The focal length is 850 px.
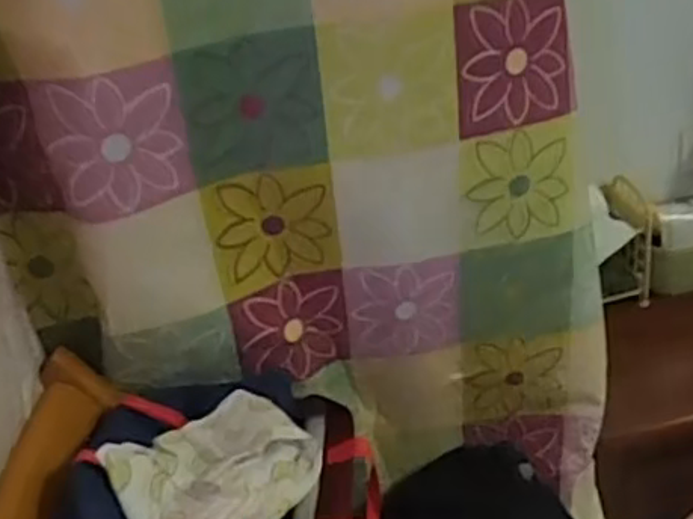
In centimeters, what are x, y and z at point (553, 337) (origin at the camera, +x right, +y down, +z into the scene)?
(25.8, 9.7, 105.4)

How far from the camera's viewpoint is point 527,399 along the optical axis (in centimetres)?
111.0

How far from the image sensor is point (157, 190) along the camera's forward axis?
32.47 inches

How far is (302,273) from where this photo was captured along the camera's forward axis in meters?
0.94

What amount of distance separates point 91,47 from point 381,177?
0.30 m

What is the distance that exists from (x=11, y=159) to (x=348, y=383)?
1.539 ft

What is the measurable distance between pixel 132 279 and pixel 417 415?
431 millimetres

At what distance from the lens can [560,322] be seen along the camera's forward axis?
1.05 meters

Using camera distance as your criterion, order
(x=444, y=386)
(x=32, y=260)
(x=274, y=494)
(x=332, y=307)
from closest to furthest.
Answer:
(x=274, y=494) < (x=32, y=260) < (x=332, y=307) < (x=444, y=386)

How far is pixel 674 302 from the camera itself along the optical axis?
149.4 centimetres

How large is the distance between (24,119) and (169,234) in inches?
6.65

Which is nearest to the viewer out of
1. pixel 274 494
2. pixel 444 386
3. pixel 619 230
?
pixel 274 494

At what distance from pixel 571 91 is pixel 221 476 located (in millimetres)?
543

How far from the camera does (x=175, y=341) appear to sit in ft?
3.03

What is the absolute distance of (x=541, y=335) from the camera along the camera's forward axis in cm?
104.9

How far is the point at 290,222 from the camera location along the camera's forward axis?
2.962 feet

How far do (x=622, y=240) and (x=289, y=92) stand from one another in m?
0.80

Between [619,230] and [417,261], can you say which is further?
[619,230]

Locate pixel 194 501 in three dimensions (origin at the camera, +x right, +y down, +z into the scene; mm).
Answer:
(-130, 207, 749)

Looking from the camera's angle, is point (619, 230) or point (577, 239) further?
point (619, 230)

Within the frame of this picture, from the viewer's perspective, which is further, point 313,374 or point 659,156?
point 659,156

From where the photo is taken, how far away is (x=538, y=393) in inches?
43.45

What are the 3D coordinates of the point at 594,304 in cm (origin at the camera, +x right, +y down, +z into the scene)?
(30.6, 5.5, 103.8)
